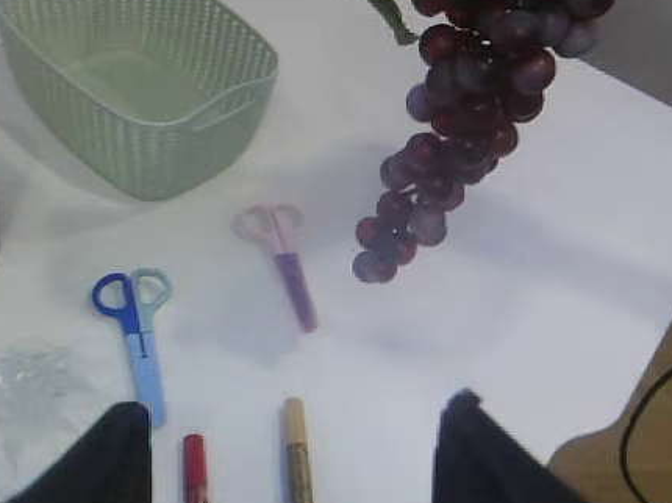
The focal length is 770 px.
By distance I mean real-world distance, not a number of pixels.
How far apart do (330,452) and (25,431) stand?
186 mm

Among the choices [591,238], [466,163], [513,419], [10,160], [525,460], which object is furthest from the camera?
[591,238]

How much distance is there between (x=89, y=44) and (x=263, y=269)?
27.4 cm

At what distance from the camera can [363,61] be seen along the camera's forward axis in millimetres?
767

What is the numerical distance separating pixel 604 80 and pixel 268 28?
0.352 m

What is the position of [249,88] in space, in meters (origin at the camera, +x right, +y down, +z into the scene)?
(-0.063, -0.118, 0.554)

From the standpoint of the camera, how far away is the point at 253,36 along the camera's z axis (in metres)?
0.607

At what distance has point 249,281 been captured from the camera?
0.559 meters

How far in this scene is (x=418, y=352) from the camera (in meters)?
0.549

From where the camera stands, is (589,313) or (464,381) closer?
(464,381)

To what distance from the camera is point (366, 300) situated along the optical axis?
1.870 feet

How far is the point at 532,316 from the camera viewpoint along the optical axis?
594mm

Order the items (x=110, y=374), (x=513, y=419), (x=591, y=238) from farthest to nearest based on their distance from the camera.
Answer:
(x=591, y=238)
(x=513, y=419)
(x=110, y=374)

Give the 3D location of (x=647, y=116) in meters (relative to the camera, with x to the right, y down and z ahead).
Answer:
(0.308, -0.134, 0.794)

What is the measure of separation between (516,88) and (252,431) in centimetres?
26.3

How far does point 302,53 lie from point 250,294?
1.002ft

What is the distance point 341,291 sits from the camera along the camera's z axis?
57.2 centimetres

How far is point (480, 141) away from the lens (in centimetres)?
38.3

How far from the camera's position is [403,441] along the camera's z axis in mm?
501

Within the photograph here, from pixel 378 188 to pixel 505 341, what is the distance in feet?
0.549

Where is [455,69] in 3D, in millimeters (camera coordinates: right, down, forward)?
(54, -84, 358)

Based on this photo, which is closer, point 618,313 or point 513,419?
point 513,419
